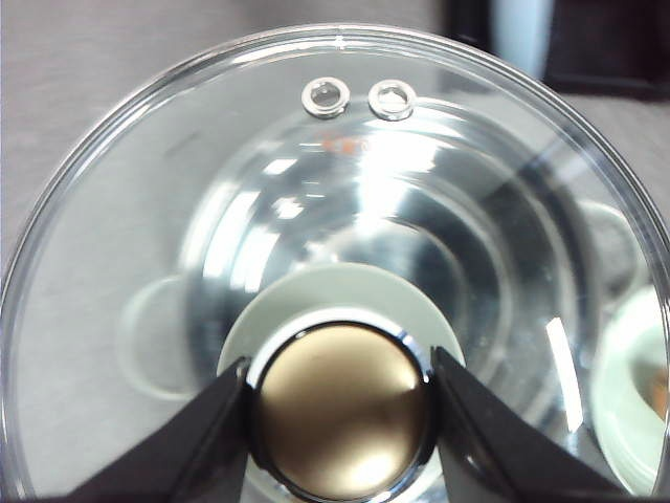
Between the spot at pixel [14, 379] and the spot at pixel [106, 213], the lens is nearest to the spot at pixel [14, 379].
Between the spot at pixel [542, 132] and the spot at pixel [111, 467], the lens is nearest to the spot at pixel [111, 467].
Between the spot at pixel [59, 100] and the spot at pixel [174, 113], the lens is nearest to the spot at pixel [174, 113].
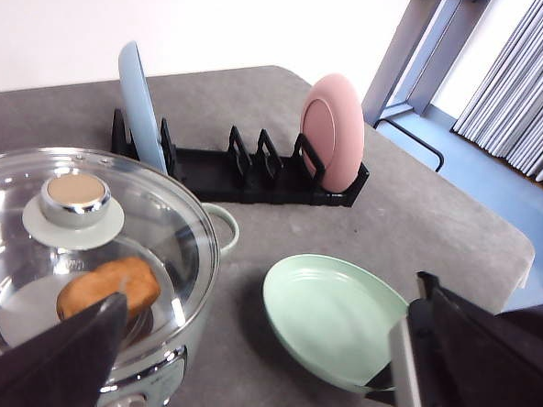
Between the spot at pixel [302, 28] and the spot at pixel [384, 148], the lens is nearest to the spot at pixel [384, 148].
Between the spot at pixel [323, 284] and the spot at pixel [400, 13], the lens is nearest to the spot at pixel [323, 284].
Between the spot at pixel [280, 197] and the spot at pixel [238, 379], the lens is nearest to the spot at pixel [238, 379].
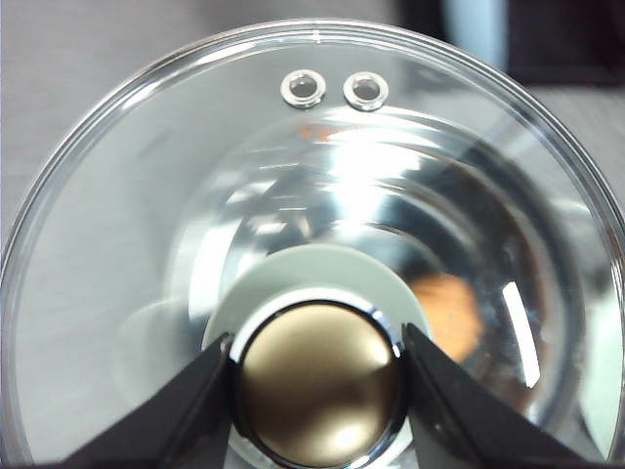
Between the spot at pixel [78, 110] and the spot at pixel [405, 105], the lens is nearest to the spot at pixel [405, 105].
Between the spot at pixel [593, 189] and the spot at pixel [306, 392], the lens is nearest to the spot at pixel [306, 392].
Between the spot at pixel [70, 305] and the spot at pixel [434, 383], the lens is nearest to the spot at pixel [434, 383].
